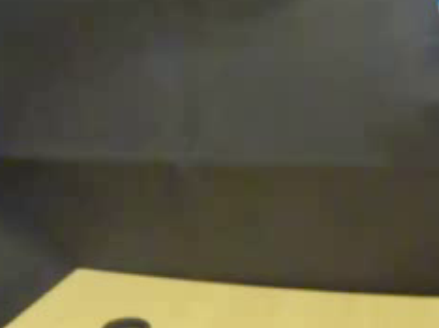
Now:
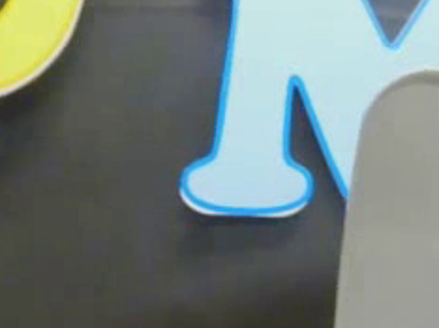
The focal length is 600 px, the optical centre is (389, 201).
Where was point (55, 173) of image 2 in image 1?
[334, 1]
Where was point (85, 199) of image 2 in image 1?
[361, 21]
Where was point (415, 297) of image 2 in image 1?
out of view
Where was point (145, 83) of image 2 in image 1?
out of view
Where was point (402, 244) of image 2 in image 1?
out of view
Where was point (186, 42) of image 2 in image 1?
out of view
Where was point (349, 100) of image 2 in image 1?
out of view
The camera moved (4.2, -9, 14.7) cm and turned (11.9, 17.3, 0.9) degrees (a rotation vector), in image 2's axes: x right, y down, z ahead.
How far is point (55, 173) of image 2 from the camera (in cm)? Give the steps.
Match in image 1: (334, 1)
Lens distortion: too large to triangulate
Depth ≈ 47.6 cm
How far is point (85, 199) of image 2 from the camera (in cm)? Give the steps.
Match in image 1: (361, 21)
Lens distortion: too large to triangulate
Depth ≈ 48.6 cm
